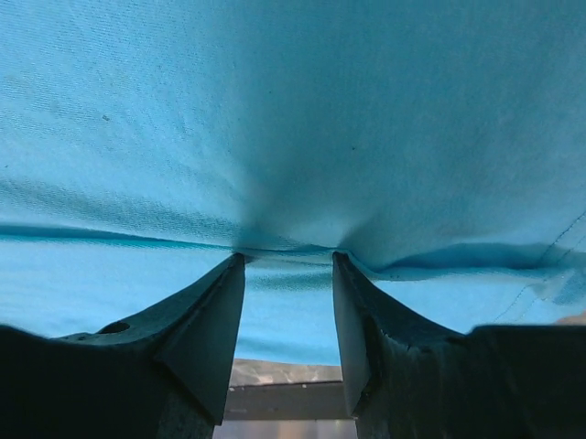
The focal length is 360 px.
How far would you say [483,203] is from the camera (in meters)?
0.115

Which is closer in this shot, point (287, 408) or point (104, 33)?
point (104, 33)

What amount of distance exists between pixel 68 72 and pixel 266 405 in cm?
36.1

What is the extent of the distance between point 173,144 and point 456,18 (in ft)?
0.260

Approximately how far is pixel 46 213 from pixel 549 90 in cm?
16.8

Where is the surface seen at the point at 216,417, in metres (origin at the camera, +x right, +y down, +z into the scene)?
(-0.024, 0.058, 0.103)

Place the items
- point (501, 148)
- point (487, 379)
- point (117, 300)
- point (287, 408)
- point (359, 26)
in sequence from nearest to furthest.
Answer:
point (487, 379) < point (359, 26) < point (501, 148) < point (117, 300) < point (287, 408)

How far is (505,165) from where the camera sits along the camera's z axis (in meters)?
0.102

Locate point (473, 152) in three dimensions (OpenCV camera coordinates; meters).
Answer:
(0.048, -0.018, 0.100)

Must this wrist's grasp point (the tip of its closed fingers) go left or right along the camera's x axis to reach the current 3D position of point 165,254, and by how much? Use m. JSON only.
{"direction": "left", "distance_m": 0.052}

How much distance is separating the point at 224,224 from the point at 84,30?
72 mm

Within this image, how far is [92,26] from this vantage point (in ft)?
0.266

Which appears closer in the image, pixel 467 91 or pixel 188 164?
pixel 467 91

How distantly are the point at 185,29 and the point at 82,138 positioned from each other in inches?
2.05

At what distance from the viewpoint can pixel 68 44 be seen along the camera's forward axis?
0.085m

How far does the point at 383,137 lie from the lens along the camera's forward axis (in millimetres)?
98

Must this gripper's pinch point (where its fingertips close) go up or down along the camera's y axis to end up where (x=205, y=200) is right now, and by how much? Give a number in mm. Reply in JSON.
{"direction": "up", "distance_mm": 24}

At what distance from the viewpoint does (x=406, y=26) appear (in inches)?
2.94

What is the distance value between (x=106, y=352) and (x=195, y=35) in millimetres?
67

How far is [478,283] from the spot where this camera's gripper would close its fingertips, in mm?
80

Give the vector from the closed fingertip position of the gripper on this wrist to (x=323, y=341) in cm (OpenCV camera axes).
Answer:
(1.9, 5.4, 6.2)

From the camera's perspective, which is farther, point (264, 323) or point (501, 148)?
point (264, 323)

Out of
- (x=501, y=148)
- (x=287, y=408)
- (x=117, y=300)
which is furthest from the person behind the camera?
(x=287, y=408)

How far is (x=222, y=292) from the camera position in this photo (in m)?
0.109

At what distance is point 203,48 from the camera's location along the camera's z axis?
8.2cm

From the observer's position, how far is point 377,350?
0.065 metres

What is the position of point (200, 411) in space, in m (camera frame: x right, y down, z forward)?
(-0.025, 0.047, 0.087)
